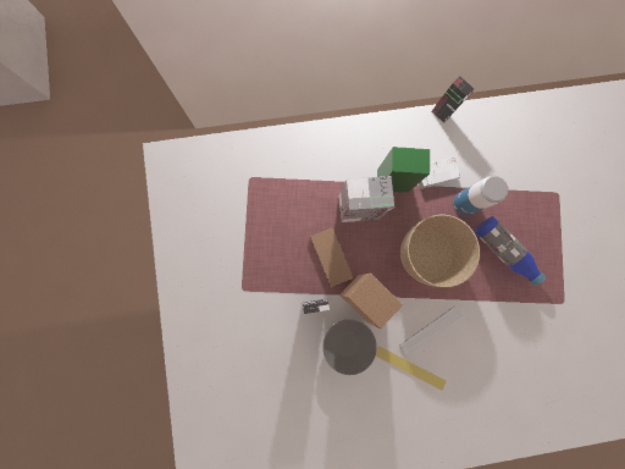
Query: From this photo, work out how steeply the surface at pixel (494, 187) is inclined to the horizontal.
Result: roughly 0°
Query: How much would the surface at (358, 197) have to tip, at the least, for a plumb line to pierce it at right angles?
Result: roughly 0°
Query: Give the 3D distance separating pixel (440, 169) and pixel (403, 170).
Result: roughly 17 centimeters
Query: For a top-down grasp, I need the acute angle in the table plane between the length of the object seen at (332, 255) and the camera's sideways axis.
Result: roughly 68°
